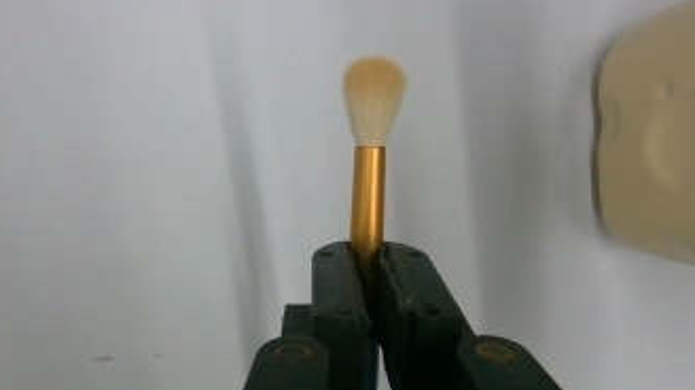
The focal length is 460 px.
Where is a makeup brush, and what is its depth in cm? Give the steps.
Position in the image: (373, 77)
Edge pixels: (373, 58), (373, 295)
Size in the image = 295 - 58 = 237 px
Real size ~ 4.2 cm
Depth = focal length * real size / size in the image = 460 * 4.2 / 237 = 8.2 cm
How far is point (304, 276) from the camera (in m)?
0.166
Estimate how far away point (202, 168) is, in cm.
15.6
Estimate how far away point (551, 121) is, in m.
0.168
